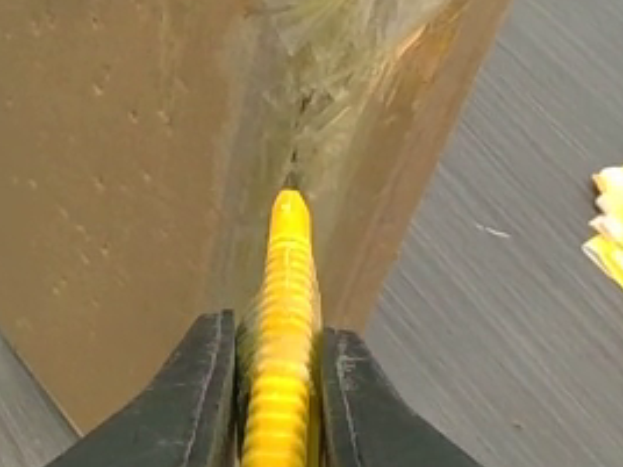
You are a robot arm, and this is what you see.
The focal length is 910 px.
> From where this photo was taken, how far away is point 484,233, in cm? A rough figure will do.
Point 484,233 sits about 54 centimetres away.
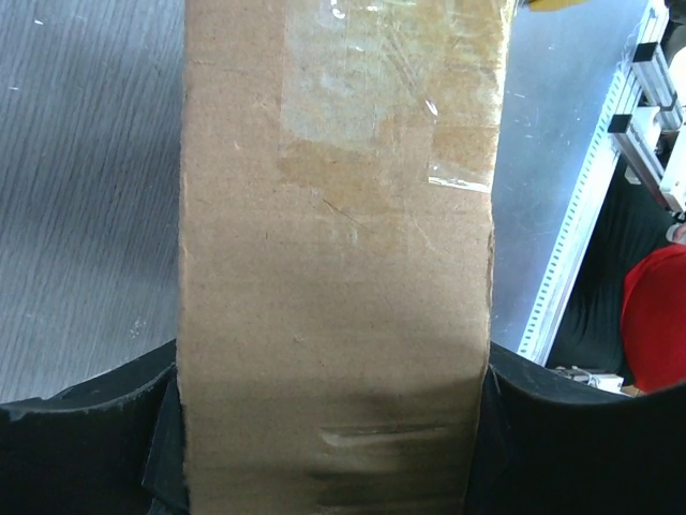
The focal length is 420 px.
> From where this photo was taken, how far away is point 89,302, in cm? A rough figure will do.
Point 89,302 sits about 25 centimetres away.
